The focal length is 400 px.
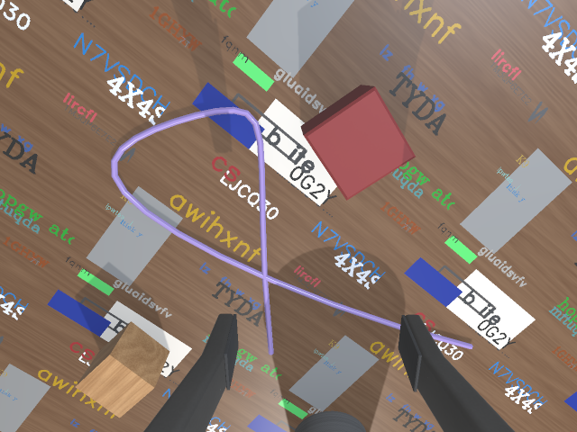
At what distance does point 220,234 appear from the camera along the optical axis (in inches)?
8.82

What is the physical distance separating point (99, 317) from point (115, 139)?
110mm

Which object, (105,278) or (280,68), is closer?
(280,68)

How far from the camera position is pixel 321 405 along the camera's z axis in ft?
0.870

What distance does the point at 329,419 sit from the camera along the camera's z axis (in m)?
0.259

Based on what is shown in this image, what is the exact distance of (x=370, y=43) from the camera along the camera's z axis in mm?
192

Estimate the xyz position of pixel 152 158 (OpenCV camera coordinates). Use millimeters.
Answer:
(-71, -30, 210)

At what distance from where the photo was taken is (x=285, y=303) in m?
0.239

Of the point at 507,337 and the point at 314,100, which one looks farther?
the point at 507,337

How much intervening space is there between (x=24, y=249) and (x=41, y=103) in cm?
8.4

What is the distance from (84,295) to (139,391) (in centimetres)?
6.5

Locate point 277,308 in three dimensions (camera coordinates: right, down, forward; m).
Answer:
(-0.007, 0.056, 0.240)

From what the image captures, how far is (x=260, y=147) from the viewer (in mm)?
205

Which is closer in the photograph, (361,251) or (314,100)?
(314,100)

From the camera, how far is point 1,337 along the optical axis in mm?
246

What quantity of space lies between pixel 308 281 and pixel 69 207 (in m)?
0.139

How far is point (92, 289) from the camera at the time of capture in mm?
235

